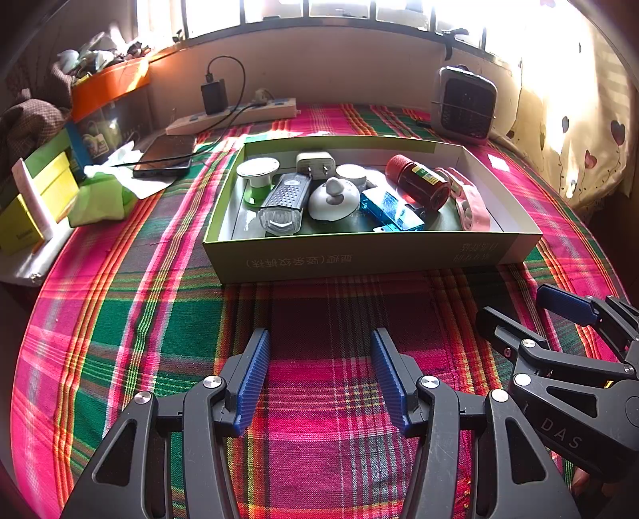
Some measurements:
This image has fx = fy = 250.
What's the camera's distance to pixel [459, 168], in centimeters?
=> 23.6 cm.
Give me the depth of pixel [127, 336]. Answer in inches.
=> 4.9 in.
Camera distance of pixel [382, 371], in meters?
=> 0.097 m.
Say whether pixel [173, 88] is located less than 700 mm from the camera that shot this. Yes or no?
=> Yes.
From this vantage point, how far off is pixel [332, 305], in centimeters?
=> 14.0 cm.
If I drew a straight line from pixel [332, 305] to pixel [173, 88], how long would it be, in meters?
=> 0.637 m.
